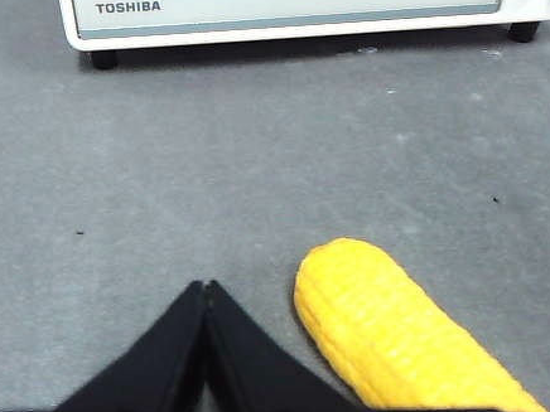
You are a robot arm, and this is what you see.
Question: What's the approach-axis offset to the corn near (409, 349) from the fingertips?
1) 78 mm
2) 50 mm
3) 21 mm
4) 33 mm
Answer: 2

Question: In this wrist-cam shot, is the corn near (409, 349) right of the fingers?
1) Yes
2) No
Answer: 1

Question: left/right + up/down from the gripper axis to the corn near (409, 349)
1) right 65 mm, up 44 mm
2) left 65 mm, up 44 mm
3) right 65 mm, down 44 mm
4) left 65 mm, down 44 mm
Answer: 3

